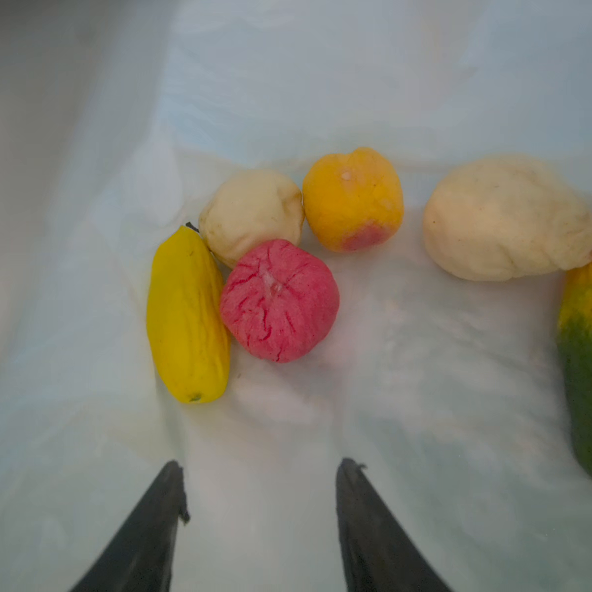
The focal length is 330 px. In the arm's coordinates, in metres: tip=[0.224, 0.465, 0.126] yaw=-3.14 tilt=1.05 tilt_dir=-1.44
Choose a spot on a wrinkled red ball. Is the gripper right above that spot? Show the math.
Wrinkled red ball: pixel (279, 300)
Where the gripper would land: (298, 492)
Offset right in the image ~ 0.003 m
Offset up in the image ~ 0.082 m
Image right, in the arm's axes = (cos(yaw), sin(yaw)) = (cos(-3.14), sin(-3.14)) = (-1.000, -0.002)
Image up, in the arm's axes = (-sin(yaw), cos(yaw)) = (0.002, -1.000)
Move = offset right * image right + offset up * image up = 0.003 * (-1.000, -0.002) + 0.082 * (0.002, -1.000) = (-0.003, -0.082) m
New position = tip + move = (0.224, 0.465) + (-0.003, -0.082) = (0.221, 0.383) m
Length of the move = sqrt((-0.003)**2 + (-0.082)**2) = 0.082 m
Lined up (within 0.02 m)? 0.082 >= 0.02, so no
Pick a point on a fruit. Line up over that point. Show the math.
Fruit: pixel (351, 201)
Where the gripper would land: (298, 492)
Offset right in the image ~ 0.049 m
Offset up in the image ~ 0.142 m
Image right, in the arm's axes = (cos(yaw), sin(yaw)) = (cos(-3.14), sin(-3.14)) = (-1.000, -0.002)
Image up, in the arm's axes = (-sin(yaw), cos(yaw)) = (0.002, -1.000)
Move = offset right * image right + offset up * image up = 0.049 * (-1.000, -0.002) + 0.142 * (0.002, -1.000) = (-0.049, -0.142) m
New position = tip + move = (0.224, 0.465) + (-0.049, -0.142) = (0.175, 0.323) m
Length of the move = sqrt((-0.049)**2 + (-0.142)**2) = 0.150 m
Lined up to begin with (within 0.02 m)? 0.150 >= 0.02, so no
